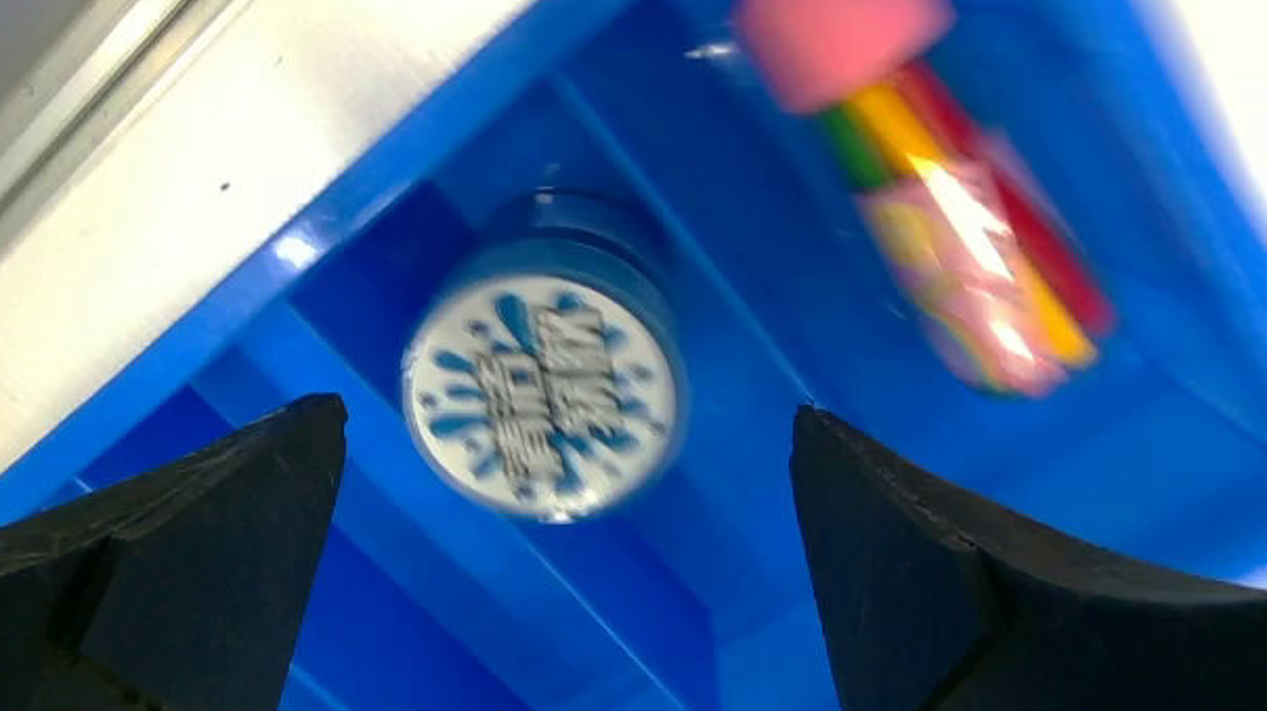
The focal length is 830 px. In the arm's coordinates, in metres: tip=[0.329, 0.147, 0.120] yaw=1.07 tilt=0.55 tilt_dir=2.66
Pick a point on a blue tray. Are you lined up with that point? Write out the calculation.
Blue tray: pixel (462, 661)
Spot straight below the gripper: (569, 359)
Gap right in the image ≈ -0.042 m
Gap up in the image ≈ -0.147 m
Image right, in the arm's axes = (cos(yaw), sin(yaw)) = (cos(1.07), sin(1.07)) = (0.480, 0.877)
Image up, in the arm's axes = (-sin(yaw), cos(yaw)) = (-0.877, 0.480)
Move = gap right * image right + gap up * image up = -0.042 * (0.480, 0.877) + (-0.147) * (-0.877, 0.480) = (0.109, -0.107) m
Target = tip + move = (0.329, 0.147) + (0.109, -0.107) = (0.438, 0.040) m
Distance to move = sqrt(0.109^2 + (-0.107)^2) = 0.153 m
Lined up (within 0.02 m)? 0.153 >= 0.02, so no
